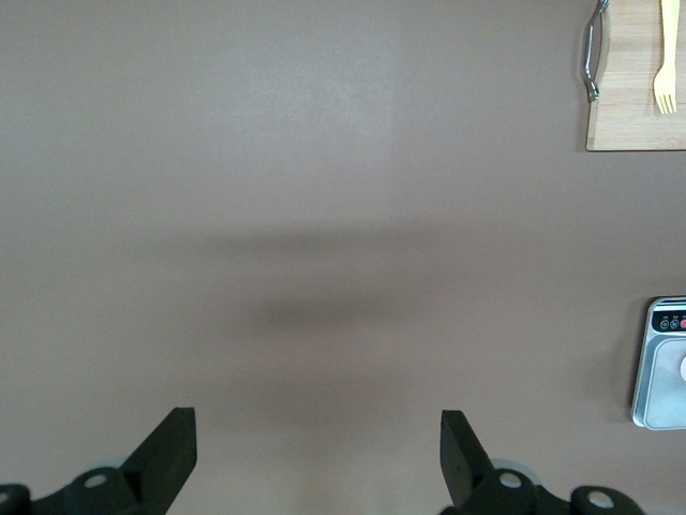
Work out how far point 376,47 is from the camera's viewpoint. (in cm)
48.5 centimeters
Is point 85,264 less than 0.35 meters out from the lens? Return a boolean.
false
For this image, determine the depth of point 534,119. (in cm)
51.7 centimeters
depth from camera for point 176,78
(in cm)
47.8 centimeters
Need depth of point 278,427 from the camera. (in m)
0.597 meters
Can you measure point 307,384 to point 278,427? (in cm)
8.0 centimeters
